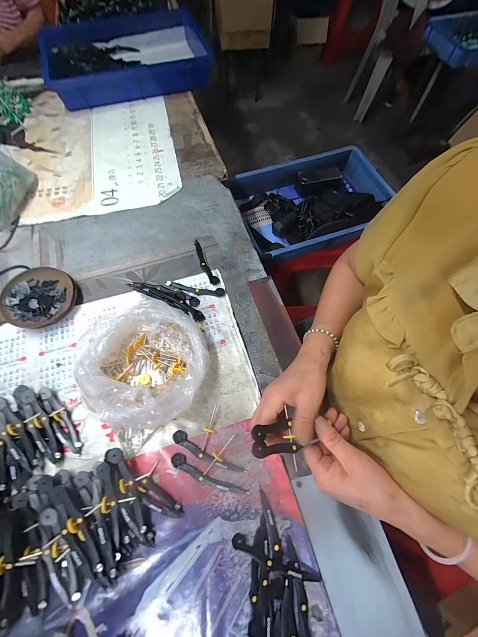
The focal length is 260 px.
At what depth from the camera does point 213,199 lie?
1.886 ft

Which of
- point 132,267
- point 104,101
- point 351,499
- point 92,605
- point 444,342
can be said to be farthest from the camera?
point 104,101

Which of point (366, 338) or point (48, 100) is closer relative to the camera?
point (366, 338)

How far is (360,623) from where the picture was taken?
0.302 meters

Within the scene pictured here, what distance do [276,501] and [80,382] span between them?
0.315m

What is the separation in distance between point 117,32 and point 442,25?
1.347m

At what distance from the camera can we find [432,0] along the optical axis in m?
1.197

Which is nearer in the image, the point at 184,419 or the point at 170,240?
the point at 184,419

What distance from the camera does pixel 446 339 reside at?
0.225 meters

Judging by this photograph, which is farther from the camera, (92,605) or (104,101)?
(104,101)

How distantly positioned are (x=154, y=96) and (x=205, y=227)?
0.450 m

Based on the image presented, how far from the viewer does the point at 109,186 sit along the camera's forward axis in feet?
1.922

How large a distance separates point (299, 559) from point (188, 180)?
0.699 metres

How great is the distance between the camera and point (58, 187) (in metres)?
0.577

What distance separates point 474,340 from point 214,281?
15.06 inches

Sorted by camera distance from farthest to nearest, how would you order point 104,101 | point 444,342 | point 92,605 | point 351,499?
point 104,101 > point 92,605 > point 351,499 > point 444,342

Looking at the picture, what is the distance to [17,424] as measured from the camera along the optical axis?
1.195ft

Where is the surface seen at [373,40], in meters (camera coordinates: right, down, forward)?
(0.751, -1.553, 1.451)

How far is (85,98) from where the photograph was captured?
25.82 inches

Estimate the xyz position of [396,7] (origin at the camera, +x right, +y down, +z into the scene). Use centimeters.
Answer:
(76.9, -152.6, 127.2)

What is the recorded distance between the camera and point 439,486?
0.241m

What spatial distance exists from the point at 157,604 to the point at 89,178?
75.8cm

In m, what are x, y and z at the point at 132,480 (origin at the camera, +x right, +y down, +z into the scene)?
(-0.142, 0.217, 0.348)
